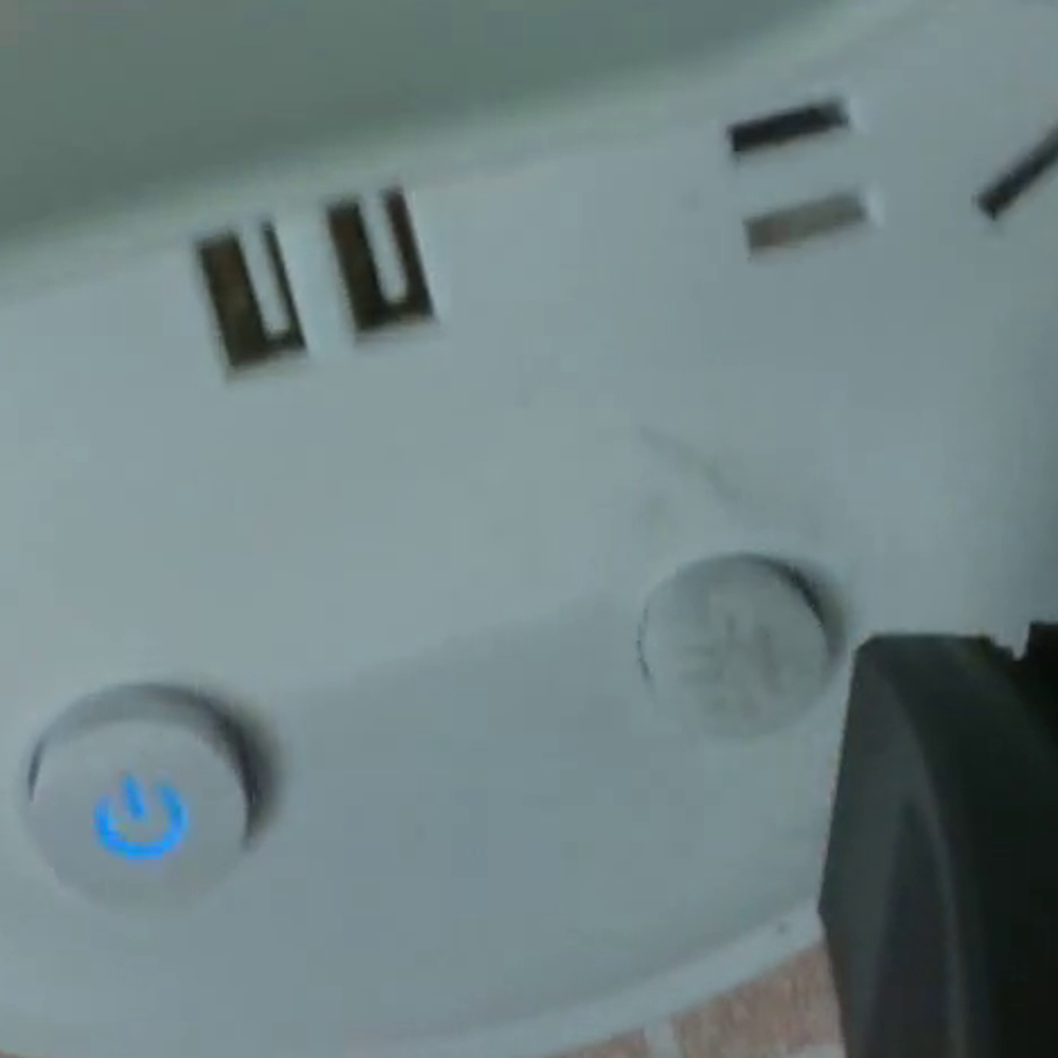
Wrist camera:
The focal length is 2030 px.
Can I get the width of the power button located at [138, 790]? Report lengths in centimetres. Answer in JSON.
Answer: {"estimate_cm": 1.5}
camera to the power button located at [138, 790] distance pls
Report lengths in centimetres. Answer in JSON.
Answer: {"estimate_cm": 13.3}
